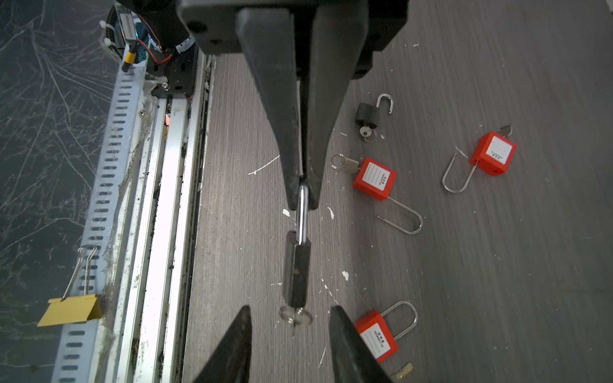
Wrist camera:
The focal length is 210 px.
Lining the jaws up with the red lock at (371,326) requires a translation of 0.09 m right and 0.14 m down.
